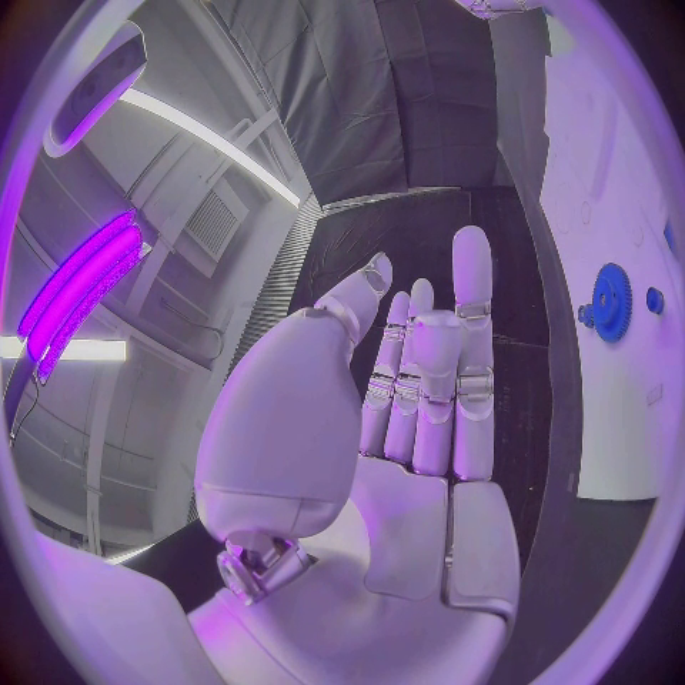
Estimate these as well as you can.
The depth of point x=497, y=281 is sixty-eight centimetres.
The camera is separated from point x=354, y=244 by one hundred nine centimetres.
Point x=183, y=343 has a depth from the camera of one hundred thirty-two centimetres.
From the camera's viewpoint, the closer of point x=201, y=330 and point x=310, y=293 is point x=310, y=293.
